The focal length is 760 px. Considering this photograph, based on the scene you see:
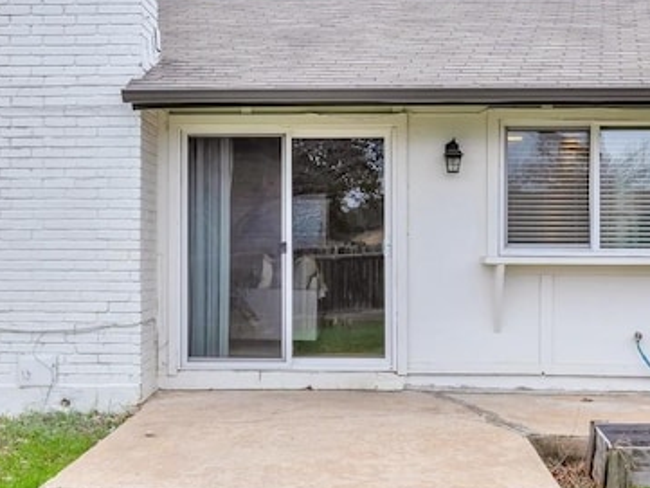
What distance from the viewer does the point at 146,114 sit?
18.4 feet

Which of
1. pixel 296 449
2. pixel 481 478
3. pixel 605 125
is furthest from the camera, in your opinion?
pixel 605 125

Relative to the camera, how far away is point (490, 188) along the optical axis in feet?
18.3

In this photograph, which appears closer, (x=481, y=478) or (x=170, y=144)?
(x=481, y=478)

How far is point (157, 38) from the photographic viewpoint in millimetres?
6048

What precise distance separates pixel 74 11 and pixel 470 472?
4136mm

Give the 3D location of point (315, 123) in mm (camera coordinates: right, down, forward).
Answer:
(-60, -903, 5746)

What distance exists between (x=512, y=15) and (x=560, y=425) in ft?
13.1

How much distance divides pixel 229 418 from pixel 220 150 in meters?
2.09

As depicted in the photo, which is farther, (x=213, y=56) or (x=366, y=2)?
(x=366, y=2)

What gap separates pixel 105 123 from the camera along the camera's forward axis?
5487 millimetres

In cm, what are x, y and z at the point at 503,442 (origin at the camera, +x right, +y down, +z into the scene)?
(99, 110, 414)

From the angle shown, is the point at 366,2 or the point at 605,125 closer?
the point at 605,125

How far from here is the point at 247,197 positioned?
19.2ft

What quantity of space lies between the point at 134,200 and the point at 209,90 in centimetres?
93

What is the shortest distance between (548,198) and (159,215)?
291cm

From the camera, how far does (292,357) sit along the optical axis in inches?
228

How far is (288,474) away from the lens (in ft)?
11.9

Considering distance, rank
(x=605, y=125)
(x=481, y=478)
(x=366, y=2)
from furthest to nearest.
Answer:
(x=366, y=2) → (x=605, y=125) → (x=481, y=478)

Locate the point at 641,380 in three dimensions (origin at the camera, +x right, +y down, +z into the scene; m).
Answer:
(2.36, 1.02, 5.46)

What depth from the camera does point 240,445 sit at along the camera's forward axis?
4.21m

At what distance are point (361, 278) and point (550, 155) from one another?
170 centimetres

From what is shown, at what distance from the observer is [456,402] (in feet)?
17.3
